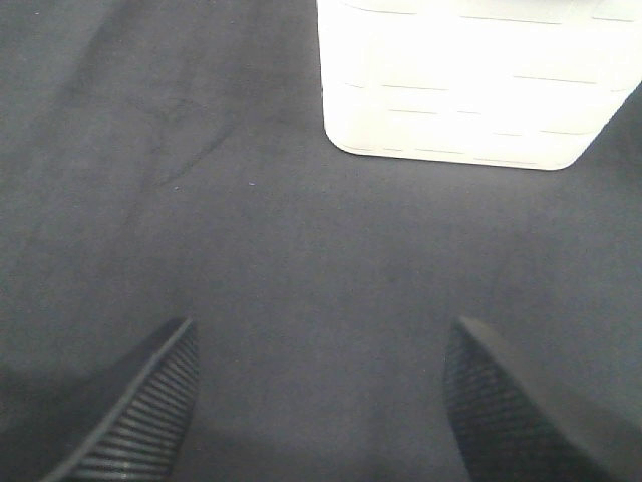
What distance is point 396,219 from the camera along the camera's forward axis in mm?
386

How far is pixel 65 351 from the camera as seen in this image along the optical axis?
0.326 meters

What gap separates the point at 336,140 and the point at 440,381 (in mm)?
203

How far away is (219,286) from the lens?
352 millimetres

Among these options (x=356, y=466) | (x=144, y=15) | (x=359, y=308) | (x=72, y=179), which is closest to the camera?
(x=356, y=466)

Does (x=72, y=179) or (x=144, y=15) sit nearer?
(x=72, y=179)

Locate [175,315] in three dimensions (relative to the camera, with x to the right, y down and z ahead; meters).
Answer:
(-0.099, 0.062, 0.340)

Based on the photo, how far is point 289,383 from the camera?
318 mm

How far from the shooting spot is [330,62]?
34.2cm

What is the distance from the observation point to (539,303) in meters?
0.352

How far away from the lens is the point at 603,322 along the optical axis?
34.6cm

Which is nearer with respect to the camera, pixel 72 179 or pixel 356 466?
pixel 356 466

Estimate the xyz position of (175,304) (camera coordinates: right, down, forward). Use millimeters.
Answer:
(-100, 55, 344)

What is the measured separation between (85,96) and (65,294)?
0.628 feet

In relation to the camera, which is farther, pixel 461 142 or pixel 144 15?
pixel 144 15

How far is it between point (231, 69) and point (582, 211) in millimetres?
326

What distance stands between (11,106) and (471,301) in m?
0.413

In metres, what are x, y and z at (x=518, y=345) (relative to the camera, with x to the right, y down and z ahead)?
(0.131, 0.081, 0.335)

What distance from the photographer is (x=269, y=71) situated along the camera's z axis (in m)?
0.471

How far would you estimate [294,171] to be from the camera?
40.9cm

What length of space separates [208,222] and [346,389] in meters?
0.160

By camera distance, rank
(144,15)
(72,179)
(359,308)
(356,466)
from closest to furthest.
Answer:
1. (356,466)
2. (359,308)
3. (72,179)
4. (144,15)

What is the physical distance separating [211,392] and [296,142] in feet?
0.697
